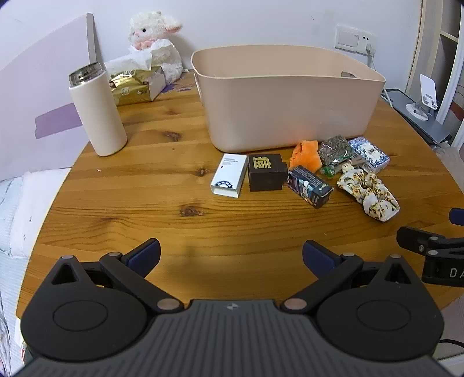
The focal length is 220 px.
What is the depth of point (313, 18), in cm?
48.8
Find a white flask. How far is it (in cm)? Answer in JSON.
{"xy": [89, 89], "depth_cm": 23.6}
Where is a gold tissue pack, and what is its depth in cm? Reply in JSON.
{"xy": [136, 85], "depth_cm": 43.3}
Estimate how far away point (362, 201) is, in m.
0.230
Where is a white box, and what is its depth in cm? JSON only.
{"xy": [228, 179], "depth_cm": 25.4}
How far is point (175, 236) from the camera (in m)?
0.223
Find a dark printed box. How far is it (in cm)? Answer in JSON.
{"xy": [302, 181], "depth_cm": 23.7}
